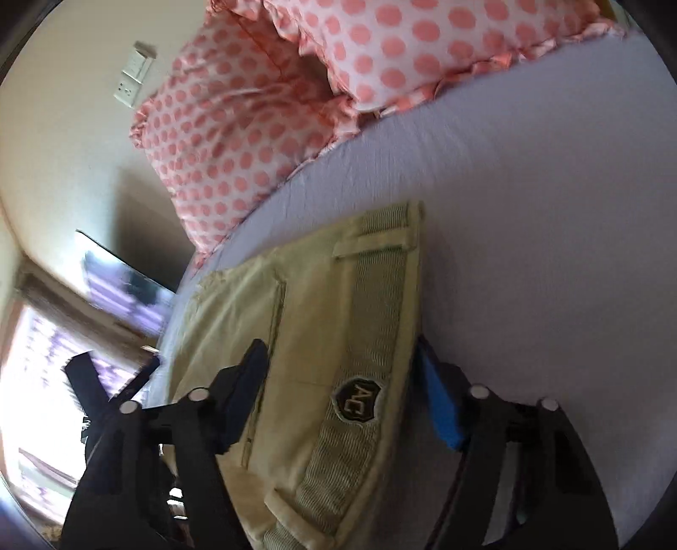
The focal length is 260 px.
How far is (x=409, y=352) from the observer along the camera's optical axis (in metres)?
0.103

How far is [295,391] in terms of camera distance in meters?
0.131

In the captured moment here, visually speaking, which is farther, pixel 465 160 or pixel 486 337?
pixel 465 160

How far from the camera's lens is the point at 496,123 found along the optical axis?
14.9 centimetres

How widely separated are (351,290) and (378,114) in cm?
26.8

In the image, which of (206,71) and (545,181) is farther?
(206,71)

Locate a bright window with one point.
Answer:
[38,381]

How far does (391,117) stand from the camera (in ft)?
0.886

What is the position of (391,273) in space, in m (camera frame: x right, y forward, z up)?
(0.026, 0.128, 0.002)

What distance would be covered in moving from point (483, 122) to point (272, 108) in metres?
0.357

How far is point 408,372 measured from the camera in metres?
0.100

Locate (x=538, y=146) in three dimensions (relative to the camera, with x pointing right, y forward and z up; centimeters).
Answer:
(12.9, 11.5, 8.4)

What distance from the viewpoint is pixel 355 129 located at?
0.300m

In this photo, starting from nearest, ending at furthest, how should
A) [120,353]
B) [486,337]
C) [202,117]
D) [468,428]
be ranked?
[468,428] → [486,337] → [202,117] → [120,353]

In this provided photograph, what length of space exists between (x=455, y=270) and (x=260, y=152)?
14.38 inches

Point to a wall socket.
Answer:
(131, 81)

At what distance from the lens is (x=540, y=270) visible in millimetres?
92

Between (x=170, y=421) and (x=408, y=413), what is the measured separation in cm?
9.8

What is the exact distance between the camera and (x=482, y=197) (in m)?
0.133
